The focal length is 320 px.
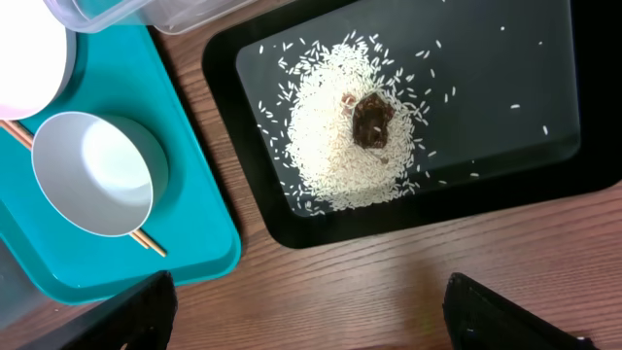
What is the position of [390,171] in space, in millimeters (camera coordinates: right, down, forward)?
(72, -2, 277)

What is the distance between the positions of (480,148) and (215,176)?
0.796ft

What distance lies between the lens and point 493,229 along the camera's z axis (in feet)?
0.930

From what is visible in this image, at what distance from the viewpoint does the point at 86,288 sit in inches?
15.84

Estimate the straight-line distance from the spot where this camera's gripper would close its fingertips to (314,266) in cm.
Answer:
24.8

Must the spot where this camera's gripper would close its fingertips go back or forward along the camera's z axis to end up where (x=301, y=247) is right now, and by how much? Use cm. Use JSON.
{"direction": "forward", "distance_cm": 18.3}

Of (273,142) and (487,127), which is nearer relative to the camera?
(487,127)

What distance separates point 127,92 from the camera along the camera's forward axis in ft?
0.979

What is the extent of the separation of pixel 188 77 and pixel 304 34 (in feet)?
0.373

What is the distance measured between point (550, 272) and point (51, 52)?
1.652 feet

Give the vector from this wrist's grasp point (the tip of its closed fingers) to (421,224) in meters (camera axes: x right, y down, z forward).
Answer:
(0.091, 0.005, 0.157)

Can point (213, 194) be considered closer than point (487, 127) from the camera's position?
No

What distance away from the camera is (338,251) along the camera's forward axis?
322 millimetres

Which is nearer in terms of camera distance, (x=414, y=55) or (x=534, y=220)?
(x=414, y=55)

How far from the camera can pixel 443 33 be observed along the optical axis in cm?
23.3

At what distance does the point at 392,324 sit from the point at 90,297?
366 mm

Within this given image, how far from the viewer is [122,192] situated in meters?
0.332

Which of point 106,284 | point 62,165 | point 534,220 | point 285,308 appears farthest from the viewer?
point 106,284

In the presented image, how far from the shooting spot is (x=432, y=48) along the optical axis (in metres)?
0.238

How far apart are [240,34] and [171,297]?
21.0cm

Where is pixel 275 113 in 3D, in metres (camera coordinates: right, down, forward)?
(-0.029, -0.053, 0.279)

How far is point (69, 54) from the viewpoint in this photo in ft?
0.914

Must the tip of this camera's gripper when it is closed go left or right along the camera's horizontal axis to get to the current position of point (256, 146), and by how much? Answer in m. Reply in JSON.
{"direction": "left", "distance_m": 0.047}

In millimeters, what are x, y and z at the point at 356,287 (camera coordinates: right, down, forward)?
(51, 120, 333)

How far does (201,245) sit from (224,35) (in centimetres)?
22.3

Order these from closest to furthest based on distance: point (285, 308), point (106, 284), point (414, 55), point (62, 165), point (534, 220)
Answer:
point (414, 55) → point (534, 220) → point (62, 165) → point (285, 308) → point (106, 284)

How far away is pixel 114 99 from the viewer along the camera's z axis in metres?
0.303
